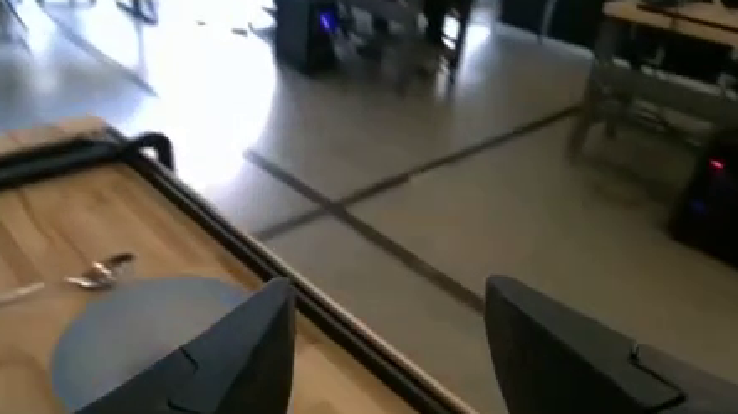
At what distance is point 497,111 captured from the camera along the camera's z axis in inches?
138.84

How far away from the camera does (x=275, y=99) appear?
10.557 ft

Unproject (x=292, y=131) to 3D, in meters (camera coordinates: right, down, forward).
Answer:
(-0.403, -0.395, 2.869)

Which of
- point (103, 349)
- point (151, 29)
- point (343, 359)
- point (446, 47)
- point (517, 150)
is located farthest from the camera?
point (151, 29)

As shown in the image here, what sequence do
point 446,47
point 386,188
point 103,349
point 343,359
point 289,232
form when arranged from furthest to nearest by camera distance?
point 446,47 → point 386,188 → point 289,232 → point 343,359 → point 103,349

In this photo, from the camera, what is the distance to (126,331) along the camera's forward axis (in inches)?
19.01

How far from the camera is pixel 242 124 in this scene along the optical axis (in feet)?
9.413

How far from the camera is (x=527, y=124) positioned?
3402 mm

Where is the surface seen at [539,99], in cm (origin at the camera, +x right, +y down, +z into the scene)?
(116.9, -73.8, 380.8)

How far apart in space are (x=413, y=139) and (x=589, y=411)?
294.7cm

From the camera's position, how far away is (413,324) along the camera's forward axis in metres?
1.764

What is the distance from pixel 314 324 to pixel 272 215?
166.1 centimetres

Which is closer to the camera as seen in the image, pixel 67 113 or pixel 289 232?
pixel 289 232

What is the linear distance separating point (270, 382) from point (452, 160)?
2.817 m

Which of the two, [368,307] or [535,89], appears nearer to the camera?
[368,307]

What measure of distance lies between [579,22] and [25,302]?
4.506m

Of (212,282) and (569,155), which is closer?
(212,282)

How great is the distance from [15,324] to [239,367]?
551 mm

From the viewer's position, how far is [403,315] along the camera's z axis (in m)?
1.797

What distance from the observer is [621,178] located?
293.3 centimetres

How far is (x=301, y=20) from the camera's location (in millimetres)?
3458

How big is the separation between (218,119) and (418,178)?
43.90 inches

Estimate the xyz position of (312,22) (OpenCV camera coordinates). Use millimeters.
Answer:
(-357, -1164, 3452)
